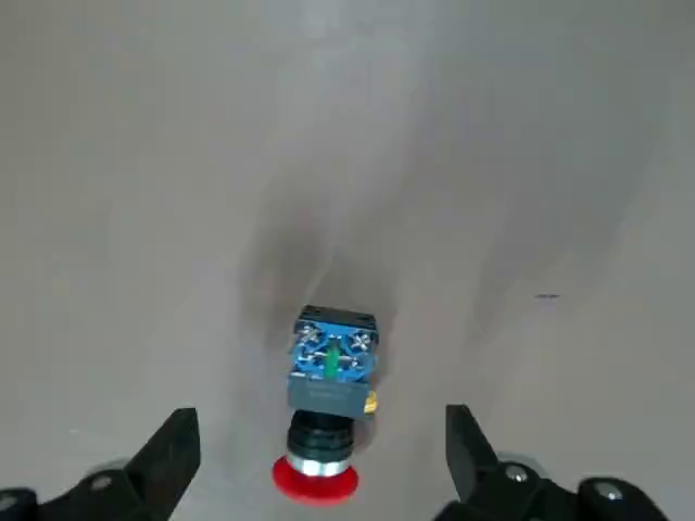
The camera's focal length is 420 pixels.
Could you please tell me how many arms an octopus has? Eight arms
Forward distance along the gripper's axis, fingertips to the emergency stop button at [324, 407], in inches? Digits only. 0.7
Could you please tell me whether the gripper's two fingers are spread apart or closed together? The gripper's two fingers are spread apart.
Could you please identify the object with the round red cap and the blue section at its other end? An emergency stop button
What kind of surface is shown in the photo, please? A plain, smooth grey surface
